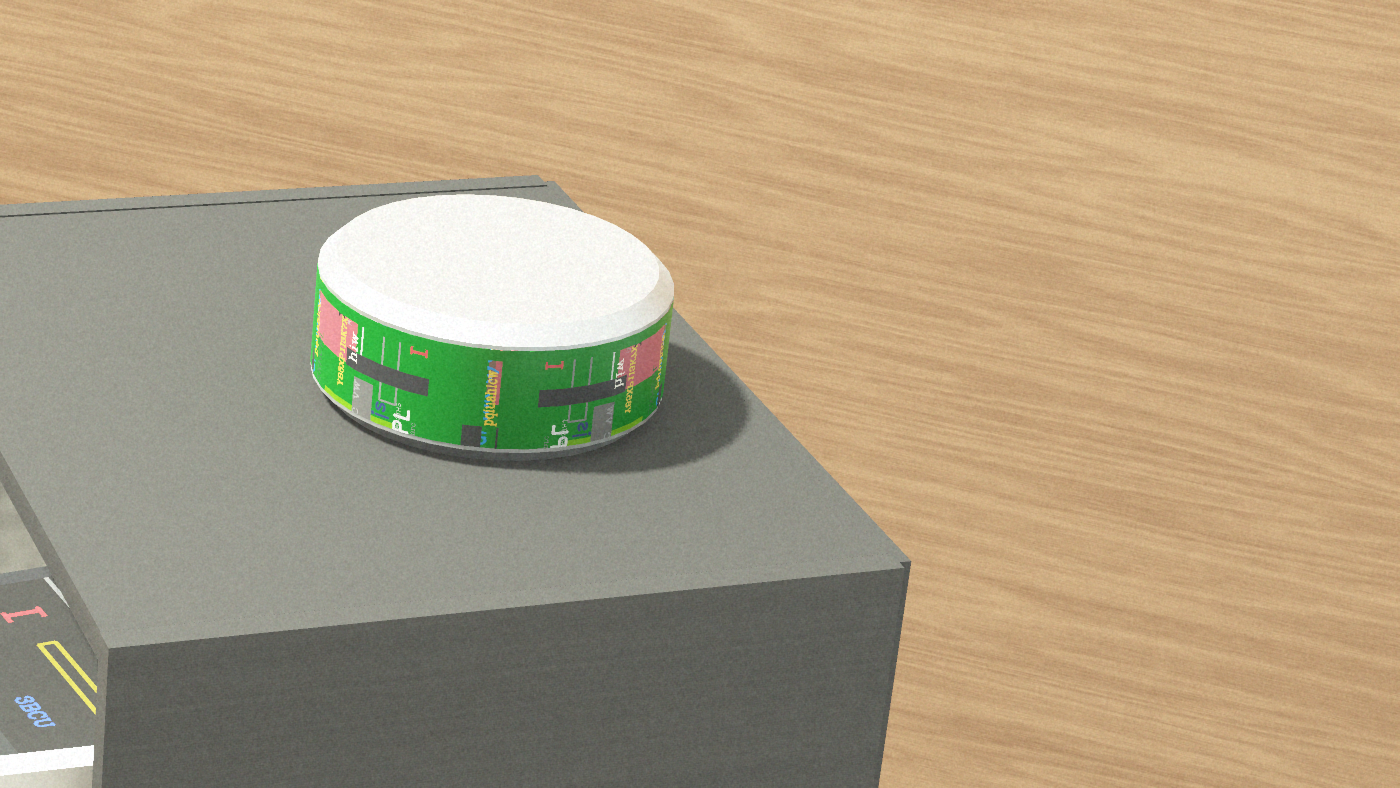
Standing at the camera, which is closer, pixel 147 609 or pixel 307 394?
pixel 147 609

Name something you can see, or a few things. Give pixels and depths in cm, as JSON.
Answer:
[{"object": "can", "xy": [491, 327], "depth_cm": 90.5}]

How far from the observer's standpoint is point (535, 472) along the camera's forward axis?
917 mm

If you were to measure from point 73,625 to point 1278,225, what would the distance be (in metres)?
1.952

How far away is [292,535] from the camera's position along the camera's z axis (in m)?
0.875

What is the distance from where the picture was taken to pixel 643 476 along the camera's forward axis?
92.1 cm

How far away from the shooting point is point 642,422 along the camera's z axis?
937 mm

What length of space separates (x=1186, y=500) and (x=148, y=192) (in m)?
0.839

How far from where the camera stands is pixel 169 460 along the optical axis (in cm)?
90.2

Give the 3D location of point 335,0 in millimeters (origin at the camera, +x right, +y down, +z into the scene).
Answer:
(-274, -295, 2972)

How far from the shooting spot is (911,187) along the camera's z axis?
2.891 metres

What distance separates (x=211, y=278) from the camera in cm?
99.8

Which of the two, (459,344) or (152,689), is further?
(459,344)

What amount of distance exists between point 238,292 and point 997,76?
1887mm

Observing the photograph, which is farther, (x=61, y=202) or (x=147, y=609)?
(x=61, y=202)

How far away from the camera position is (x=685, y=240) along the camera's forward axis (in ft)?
9.715

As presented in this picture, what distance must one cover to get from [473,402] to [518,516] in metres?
0.031

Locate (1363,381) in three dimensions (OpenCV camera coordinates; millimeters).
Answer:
(477, -9, 2844)
